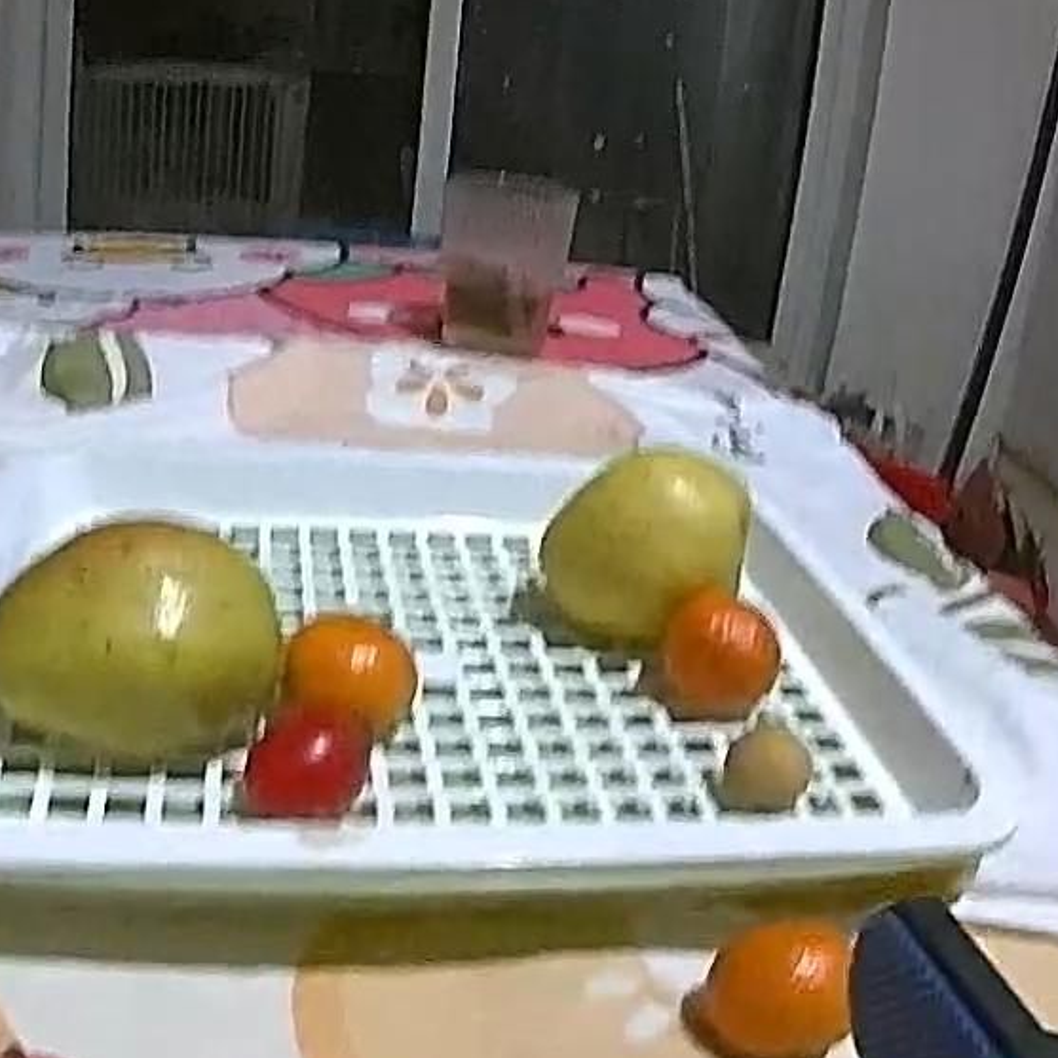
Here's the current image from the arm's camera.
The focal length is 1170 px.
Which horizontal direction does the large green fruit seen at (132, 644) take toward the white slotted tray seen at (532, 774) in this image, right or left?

right

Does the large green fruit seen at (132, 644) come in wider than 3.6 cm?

yes

